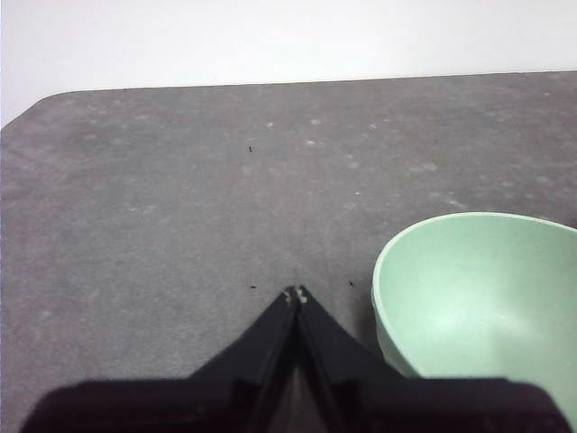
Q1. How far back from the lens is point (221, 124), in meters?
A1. Depth: 0.574 meters.

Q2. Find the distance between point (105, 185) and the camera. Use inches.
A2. Looks like 17.2 inches.

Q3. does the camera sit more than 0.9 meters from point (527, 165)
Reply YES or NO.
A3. NO

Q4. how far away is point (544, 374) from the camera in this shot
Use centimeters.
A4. 22.6 centimeters, roughly.

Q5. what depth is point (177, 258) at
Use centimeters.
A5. 33.5 centimeters, roughly.

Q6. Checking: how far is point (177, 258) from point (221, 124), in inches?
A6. Just about 11.4 inches.

